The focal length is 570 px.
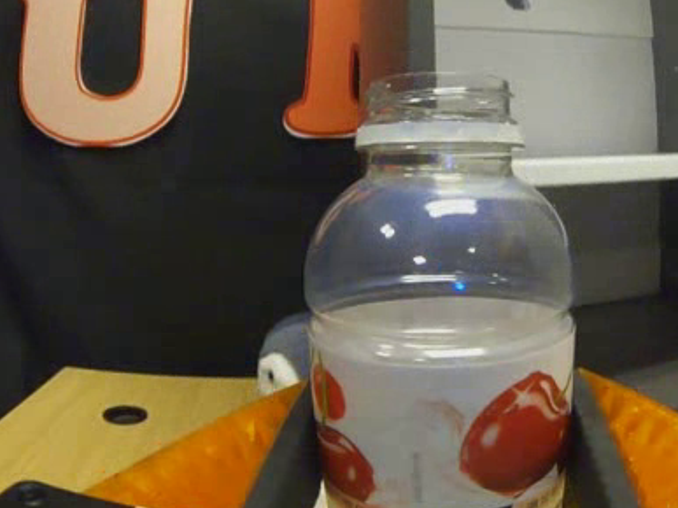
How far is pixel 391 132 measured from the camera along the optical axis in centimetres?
11.2

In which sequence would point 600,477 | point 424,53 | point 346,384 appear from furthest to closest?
1. point 424,53
2. point 346,384
3. point 600,477

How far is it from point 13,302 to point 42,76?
1.287 ft

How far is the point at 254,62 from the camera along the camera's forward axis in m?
0.672

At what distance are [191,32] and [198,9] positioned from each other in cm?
3.7

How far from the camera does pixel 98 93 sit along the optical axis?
68.1 cm

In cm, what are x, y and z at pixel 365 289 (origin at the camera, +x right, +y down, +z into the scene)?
(0.5, 0.8, 11.0)

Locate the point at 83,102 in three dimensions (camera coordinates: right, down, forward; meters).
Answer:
(-0.357, -0.209, 0.683)

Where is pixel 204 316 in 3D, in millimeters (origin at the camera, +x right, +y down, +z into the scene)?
(-184, 102, 750)

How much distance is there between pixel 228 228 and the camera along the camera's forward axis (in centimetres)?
71.9

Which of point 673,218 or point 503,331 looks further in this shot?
point 673,218

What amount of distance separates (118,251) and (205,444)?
67.0 cm

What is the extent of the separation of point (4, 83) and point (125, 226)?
310 mm

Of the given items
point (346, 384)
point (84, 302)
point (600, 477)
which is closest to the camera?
point (600, 477)

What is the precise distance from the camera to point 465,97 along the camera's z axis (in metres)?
0.109

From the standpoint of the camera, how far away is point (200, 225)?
0.718 metres

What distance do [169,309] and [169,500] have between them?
2.246 feet

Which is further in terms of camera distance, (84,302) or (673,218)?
(84,302)

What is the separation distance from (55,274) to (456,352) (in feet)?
2.557

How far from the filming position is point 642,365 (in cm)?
41.1

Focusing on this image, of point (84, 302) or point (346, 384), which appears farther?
point (84, 302)

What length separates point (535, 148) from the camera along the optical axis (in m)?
0.557

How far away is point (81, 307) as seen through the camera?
2.487 feet
